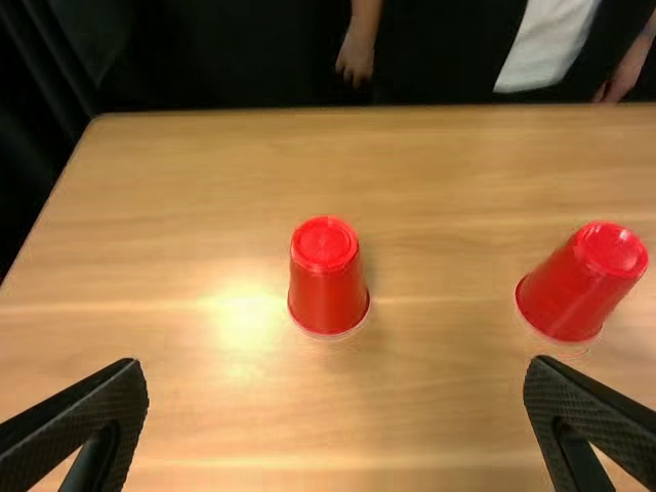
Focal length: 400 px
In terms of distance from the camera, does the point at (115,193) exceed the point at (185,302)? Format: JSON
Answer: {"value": true}
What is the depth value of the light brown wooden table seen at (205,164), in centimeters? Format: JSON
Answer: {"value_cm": 58.9}
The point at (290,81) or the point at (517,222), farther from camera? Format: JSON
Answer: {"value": "point at (290,81)"}
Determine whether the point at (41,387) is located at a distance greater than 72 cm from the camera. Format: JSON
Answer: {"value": false}
